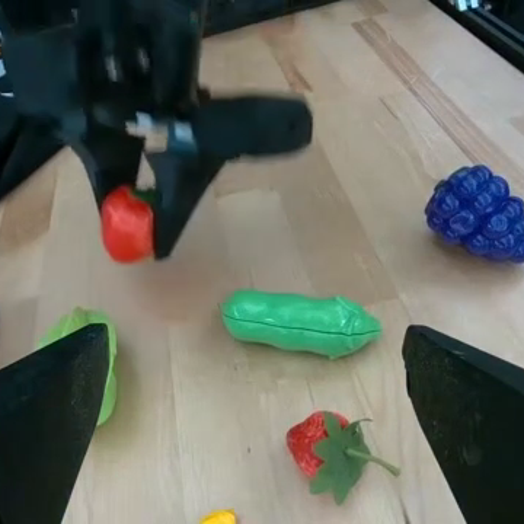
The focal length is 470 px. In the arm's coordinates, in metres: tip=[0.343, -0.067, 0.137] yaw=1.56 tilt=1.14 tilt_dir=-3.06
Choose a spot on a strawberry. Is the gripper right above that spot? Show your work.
Strawberry: at (307, 443)
Where the gripper would land: below the picture
Gap right in the picture ≈ 0.008 m
Gap up in the picture ≈ 0.029 m
Picture right, in the arm's axes = (cos(yaw), sin(yaw)) = (cos(1.56), sin(1.56)) = (0.011, 1.000)
Picture up, in the arm's axes = (-sin(yaw), cos(yaw)) = (-1.000, 0.011)
Move = gap right × picture right + gap up × picture up = 0.008 × (0.011, 1.000) + 0.029 × (-1.000, 0.011) = (-0.029, 0.008) m
New position = tip + move = (0.343, -0.067) + (-0.029, 0.008) = (0.314, -0.059) m
Distance to move = √((-0.029)² + 0.008²) = 0.030 m
Lined up (within 0.02 m)? 0.030 ≥ 0.02, so no
